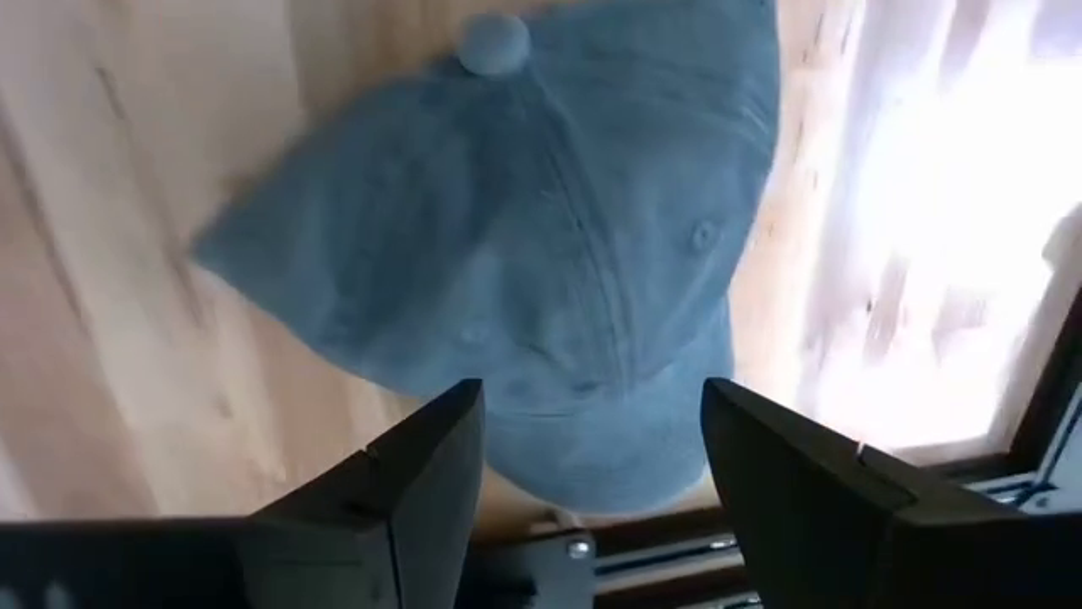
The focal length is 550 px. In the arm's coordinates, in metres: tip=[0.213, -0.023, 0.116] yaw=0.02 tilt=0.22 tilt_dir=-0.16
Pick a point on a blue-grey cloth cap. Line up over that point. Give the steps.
Blue-grey cloth cap: at (541, 254)
Where the gripper would land: (532, 270)
Offset right in the image ≈ 0.003 m
Offset up in the image ≈ 0.005 m
Image right, in the arm's axes = (cos(yaw), sin(yaw)) = (cos(0.02), sin(0.02)) = (1.000, 0.020)
Image up, in the arm's axes = (-sin(yaw), cos(yaw)) = (-0.020, 1.000)
Move = offset right · image right + offset up · image up = 0.003 · (1.000, 0.020) + 0.005 · (-0.020, 1.000) = (0.003, 0.005) m
New position = tip + move = (0.213, -0.023) + (0.003, 0.005) = (0.216, -0.018) m
Length of the move = √(0.003² + 0.005²) = 0.006 m
Lined up to begin with (within 0.02 m)? 0.006 < 0.02, so yes
